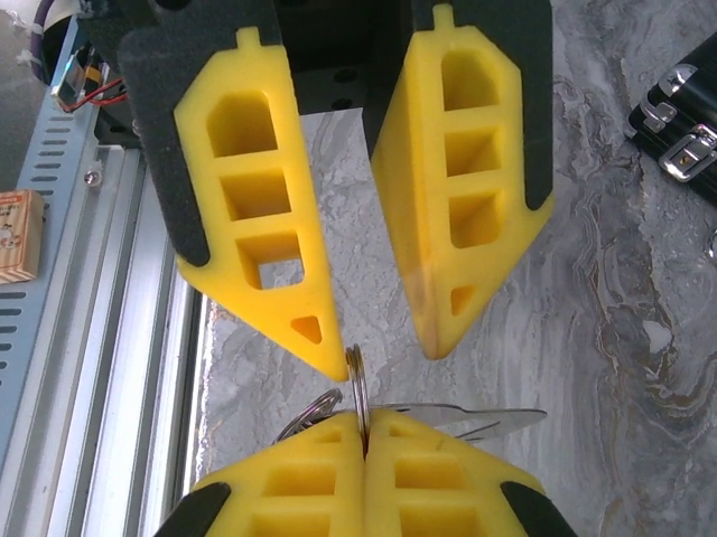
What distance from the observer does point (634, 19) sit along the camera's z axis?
1.313 feet

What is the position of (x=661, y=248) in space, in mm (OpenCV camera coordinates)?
(214, -14, 307)

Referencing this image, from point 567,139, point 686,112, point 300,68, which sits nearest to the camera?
point 300,68

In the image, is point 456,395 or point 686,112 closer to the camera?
point 456,395

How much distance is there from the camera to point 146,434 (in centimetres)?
24.8

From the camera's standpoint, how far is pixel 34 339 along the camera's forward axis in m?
0.264

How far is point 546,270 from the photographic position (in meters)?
0.297

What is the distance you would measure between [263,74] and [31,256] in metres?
0.279

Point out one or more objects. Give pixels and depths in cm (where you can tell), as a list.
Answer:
- flat silver key (494, 421): 25.7 cm
- thin metal keyring (356, 386)

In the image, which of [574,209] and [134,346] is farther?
[574,209]

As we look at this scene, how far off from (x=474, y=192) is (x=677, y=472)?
0.268 meters

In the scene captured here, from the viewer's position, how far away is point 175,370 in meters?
0.262

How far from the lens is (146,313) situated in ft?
0.901

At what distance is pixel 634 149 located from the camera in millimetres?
341

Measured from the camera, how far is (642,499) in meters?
0.244

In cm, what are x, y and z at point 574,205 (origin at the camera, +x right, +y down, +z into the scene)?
(15.7, -4.7, 31.8)

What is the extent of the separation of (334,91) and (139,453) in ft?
0.748

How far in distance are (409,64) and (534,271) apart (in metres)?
0.247
